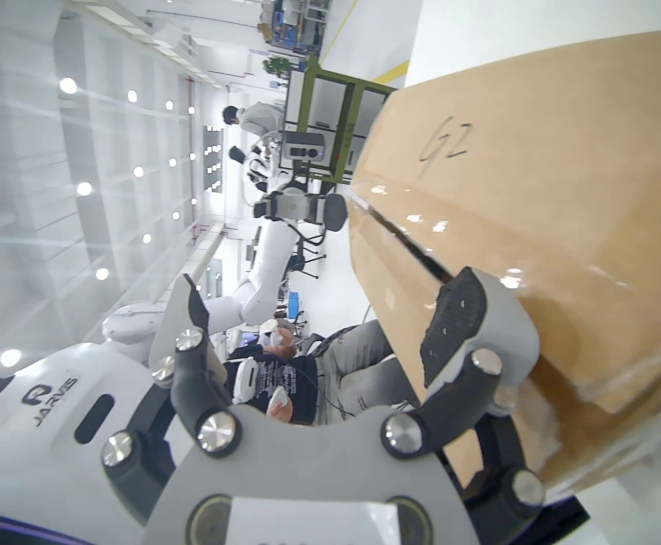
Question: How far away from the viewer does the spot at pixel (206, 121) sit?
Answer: about 5.699 m

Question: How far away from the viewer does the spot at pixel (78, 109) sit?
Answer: about 3.410 m

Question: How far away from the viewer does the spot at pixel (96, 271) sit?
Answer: about 4.042 m

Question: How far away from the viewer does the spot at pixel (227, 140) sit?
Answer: about 5.671 m

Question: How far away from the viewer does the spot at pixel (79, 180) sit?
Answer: about 3.610 m

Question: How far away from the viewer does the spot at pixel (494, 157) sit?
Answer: about 0.121 m

